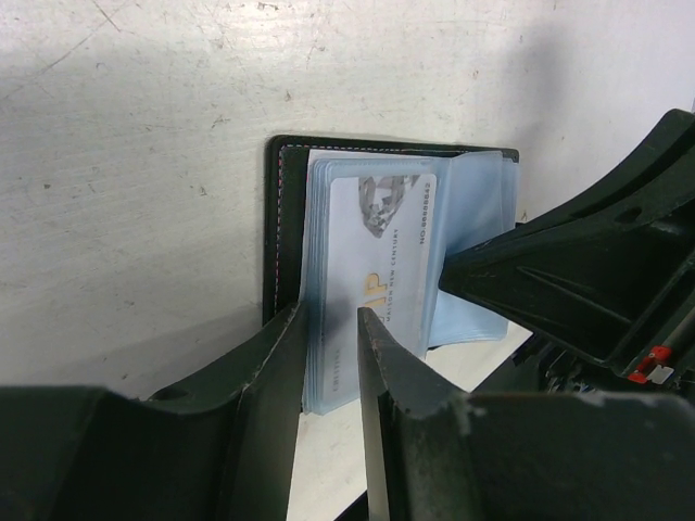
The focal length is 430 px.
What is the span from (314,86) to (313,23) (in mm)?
18

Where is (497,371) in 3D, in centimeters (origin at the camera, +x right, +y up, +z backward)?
(10.8, -7.6, -30.2)

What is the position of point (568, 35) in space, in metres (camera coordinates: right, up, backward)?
(0.130, 0.134, -0.245)

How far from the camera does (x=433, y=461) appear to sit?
0.04 metres

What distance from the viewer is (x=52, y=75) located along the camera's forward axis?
9.0 cm

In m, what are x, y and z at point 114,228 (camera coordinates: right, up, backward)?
(-0.058, 0.009, -0.106)

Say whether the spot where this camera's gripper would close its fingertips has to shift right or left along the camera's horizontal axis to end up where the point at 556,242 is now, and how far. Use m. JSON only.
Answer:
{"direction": "right", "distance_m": 0.090}

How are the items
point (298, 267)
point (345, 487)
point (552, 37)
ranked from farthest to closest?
1. point (552, 37)
2. point (345, 487)
3. point (298, 267)

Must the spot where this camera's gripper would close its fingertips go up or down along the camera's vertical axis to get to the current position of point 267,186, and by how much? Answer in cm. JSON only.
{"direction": "up", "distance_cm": 4.2}

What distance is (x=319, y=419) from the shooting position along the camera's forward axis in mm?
181

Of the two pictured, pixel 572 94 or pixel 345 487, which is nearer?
pixel 345 487

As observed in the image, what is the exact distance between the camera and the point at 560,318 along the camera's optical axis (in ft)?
0.60

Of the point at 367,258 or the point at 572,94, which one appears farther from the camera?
the point at 572,94

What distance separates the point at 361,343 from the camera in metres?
0.12

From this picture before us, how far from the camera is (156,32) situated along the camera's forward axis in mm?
101

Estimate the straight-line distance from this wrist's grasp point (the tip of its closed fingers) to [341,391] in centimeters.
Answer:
3.7

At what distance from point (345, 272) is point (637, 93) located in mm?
353

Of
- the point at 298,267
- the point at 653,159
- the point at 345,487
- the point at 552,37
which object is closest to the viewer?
the point at 298,267

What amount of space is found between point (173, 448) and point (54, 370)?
0.262 ft

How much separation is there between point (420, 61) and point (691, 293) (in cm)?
13.4

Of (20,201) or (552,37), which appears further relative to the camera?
(552,37)

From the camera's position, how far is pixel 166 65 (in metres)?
0.10

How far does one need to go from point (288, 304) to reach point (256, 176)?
4.3cm

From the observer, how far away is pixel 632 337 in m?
0.17

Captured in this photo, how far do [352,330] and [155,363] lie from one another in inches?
2.77

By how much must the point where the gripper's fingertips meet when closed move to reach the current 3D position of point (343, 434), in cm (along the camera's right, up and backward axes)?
(0.4, -6.0, -4.6)

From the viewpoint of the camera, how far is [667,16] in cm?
35.7
